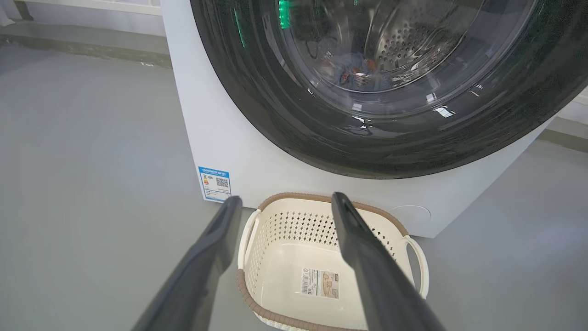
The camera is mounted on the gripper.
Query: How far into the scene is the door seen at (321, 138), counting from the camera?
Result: 0.344m
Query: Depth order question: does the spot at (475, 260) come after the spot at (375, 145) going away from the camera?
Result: yep
